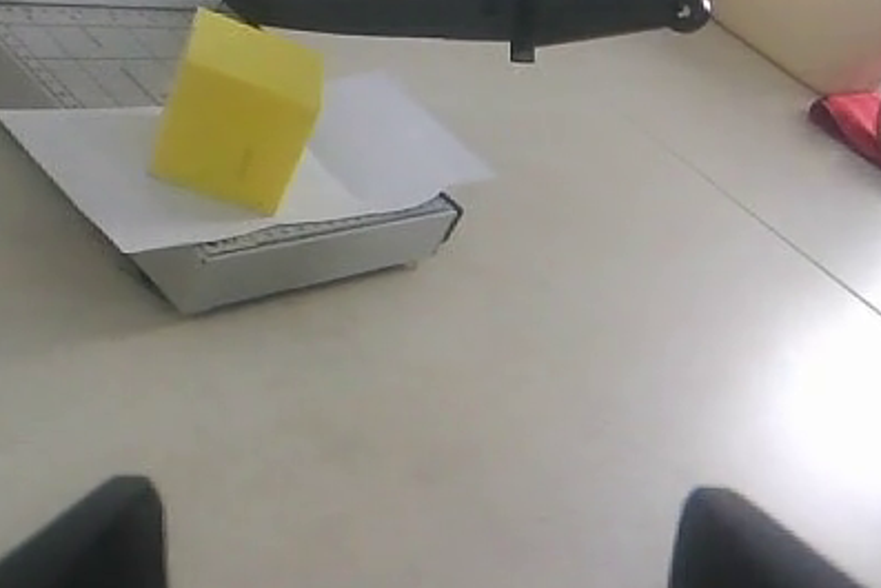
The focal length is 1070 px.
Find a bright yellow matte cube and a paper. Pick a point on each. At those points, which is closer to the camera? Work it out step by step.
Bright yellow matte cube: at (245, 103), depth ≈ 46.1 cm
Paper: at (382, 154), depth ≈ 58.0 cm
Depths: 46.1 < 58.0
Answer: bright yellow matte cube
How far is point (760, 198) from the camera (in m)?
0.922
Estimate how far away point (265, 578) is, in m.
0.383
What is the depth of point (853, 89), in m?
1.322
